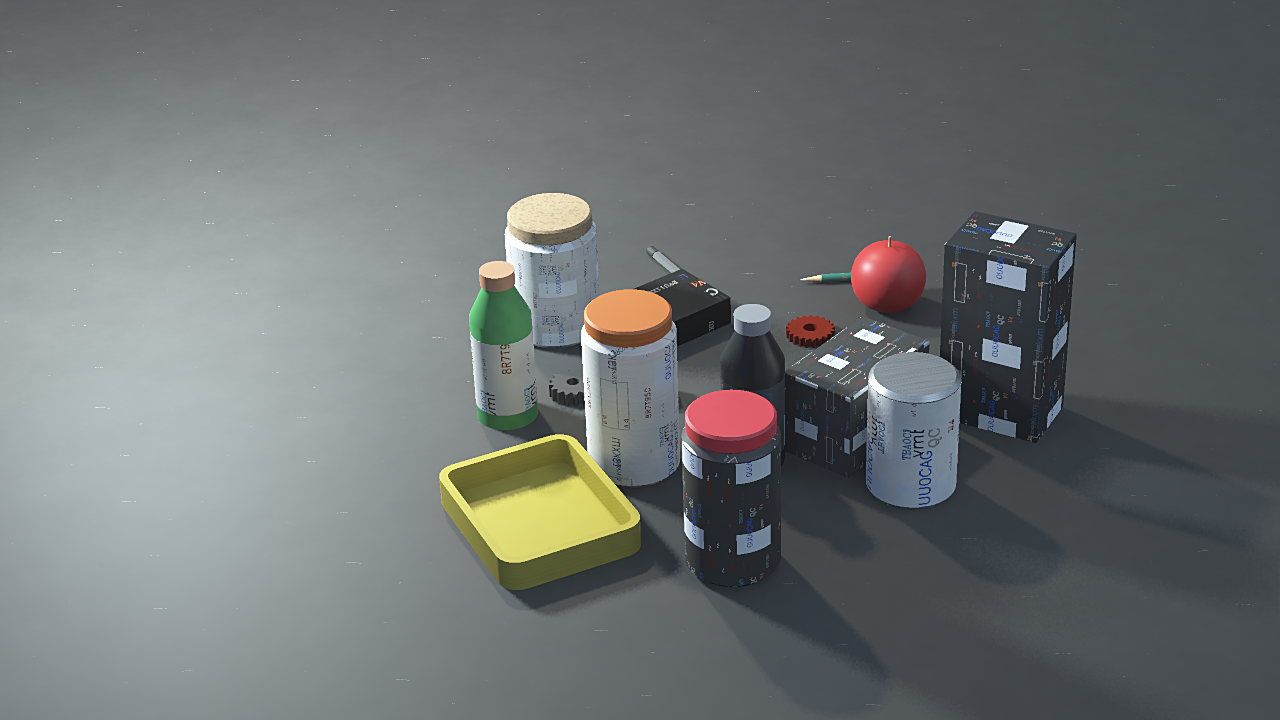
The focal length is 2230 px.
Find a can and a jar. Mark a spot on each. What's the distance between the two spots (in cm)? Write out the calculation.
Can: pixel (912, 430), depth ~ 177.1 cm
Jar: pixel (731, 488), depth ~ 168.0 cm
Offset across the image ~ 15.3 cm
Depth offset = 177.1 - 168.0 = 9.1 cm
Distance = sqrt(offset across the image**2 + depth offset**2) = sqrt(15.3**2 + 9.1**2) = 17.8 cm
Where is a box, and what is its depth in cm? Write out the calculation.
Location: (839, 394)
Opposite edges: (802, 458), (879, 322)
Span in pixels = sqrt((879 - 802)**2 + (458 - 322)**2) = 156 px
True span ~ 13.7 cm
Distance = focal length * true span / span in pixels = 2230 * 13.7 / 156 = 195.8 cm
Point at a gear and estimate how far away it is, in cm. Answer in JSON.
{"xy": [810, 331], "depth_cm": 204.3}
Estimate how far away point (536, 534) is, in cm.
179.9
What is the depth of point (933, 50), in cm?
258.6
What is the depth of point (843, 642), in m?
1.67
